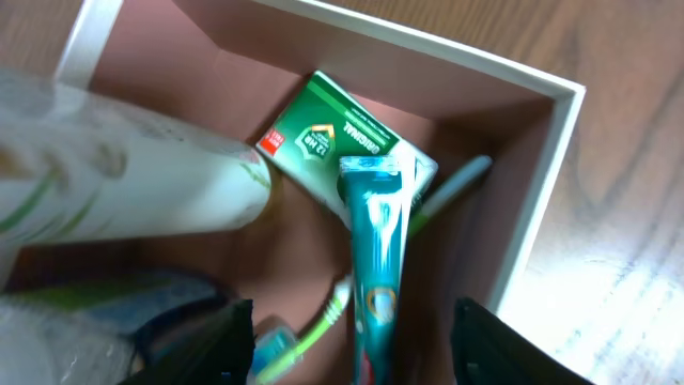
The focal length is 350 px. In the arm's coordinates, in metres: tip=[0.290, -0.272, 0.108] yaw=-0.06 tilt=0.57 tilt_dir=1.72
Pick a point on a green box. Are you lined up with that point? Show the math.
Green box: pixel (325, 135)
Where the gripper would land: (358, 285)
Gap right in the picture ≈ -0.023 m
Gap up in the picture ≈ 0.076 m
Picture right, in the arm's axes = (cos(yaw), sin(yaw)) = (cos(-0.06), sin(-0.06)) = (0.998, -0.060)
Picture up, in the arm's axes = (-sin(yaw), cos(yaw)) = (0.060, 0.998)
Move = gap right × picture right + gap up × picture up = -0.023 × (0.998, -0.060) + 0.076 × (0.060, 0.998) = (-0.018, 0.077) m
New position = tip + move = (0.290, -0.272) + (-0.018, 0.077) = (0.272, -0.195) m
Length of the move = √((-0.018)² + 0.077²) = 0.079 m
Lined up (within 0.02 m)? 0.079 ≥ 0.02, so no
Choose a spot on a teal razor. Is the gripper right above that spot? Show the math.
Teal razor: pixel (376, 246)
Where the gripper would land: (358, 285)
Gap right in the picture ≈ 0.008 m
Gap up in the picture ≈ 0.017 m
Picture right, in the arm's axes = (cos(yaw), sin(yaw)) = (cos(-0.06), sin(-0.06)) = (0.998, -0.060)
Picture up, in the arm's axes = (-sin(yaw), cos(yaw)) = (0.060, 0.998)
Move = gap right × picture right + gap up × picture up = 0.008 × (0.998, -0.060) + 0.017 × (0.060, 0.998) = (0.009, 0.016) m
New position = tip + move = (0.290, -0.272) + (0.009, 0.016) = (0.299, -0.256) m
Length of the move = √(0.009² + 0.016²) = 0.018 m
Lined up (within 0.02 m)? 0.018 < 0.02, so yes
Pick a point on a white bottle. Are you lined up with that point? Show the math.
White bottle: pixel (150, 183)
Where the gripper would land: (358, 285)
Gap right in the picture ≈ -0.057 m
Gap up in the picture ≈ 0.036 m
Picture right, in the arm's axes = (cos(yaw), sin(yaw)) = (cos(-0.06), sin(-0.06)) = (0.998, -0.060)
Picture up, in the arm's axes = (-sin(yaw), cos(yaw)) = (0.060, 0.998)
Move = gap right × picture right + gap up × picture up = -0.057 × (0.998, -0.060) + 0.036 × (0.060, 0.998) = (-0.055, 0.039) m
New position = tip + move = (0.290, -0.272) + (-0.055, 0.039) = (0.235, -0.233) m
Length of the move = √((-0.055)² + 0.039²) = 0.067 m
Lined up (within 0.02 m)? 0.067 ≥ 0.02, so no
